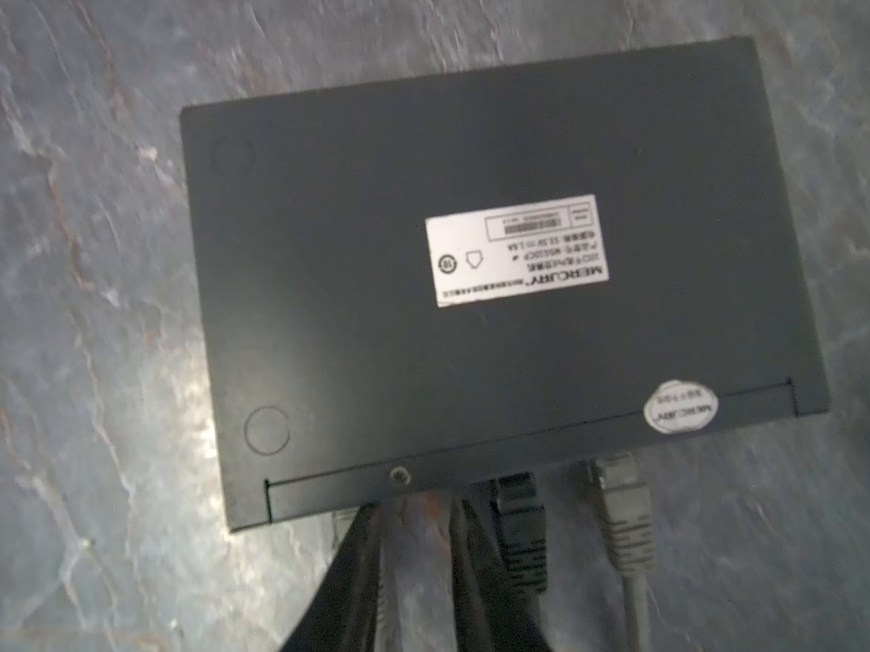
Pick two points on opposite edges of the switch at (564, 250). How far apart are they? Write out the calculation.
Physical size ~ 16.2 cm
Edges: (202, 320), (789, 208)
Apparent size = sqrt((789 - 202)**2 + (320 - 208)**2) = 598 px
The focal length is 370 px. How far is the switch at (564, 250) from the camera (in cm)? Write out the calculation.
Depth = focal length * physical size / apparent size = 370 * 16.2 / 598 = 10.0 cm
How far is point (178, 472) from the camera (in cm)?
11.0
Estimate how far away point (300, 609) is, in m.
0.110
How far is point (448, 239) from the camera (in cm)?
9.7
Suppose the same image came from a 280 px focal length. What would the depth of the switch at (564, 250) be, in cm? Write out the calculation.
Depth = focal length * physical size / apparent size = 280 * 16.2 / 598 = 7.6 cm
